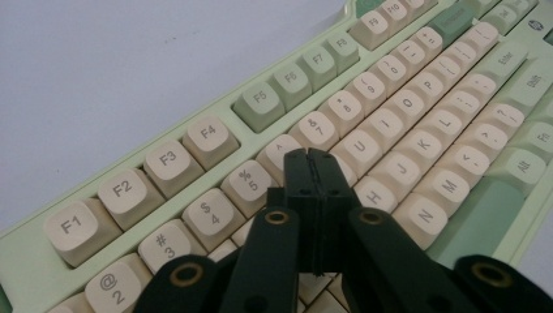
[request] So how far is the keyboard @ (391, 98) from the point at (133, 17)?
[reply] Roughly 19.4 cm in a straight line.
[request] Estimate how far from the lens the keyboard @ (391, 98) is.
[reply] 14.0 cm or so.
[request] Give me the range from the camera to the point at (341, 114).
[reply] The camera is 12.9 cm from the point at (341, 114).
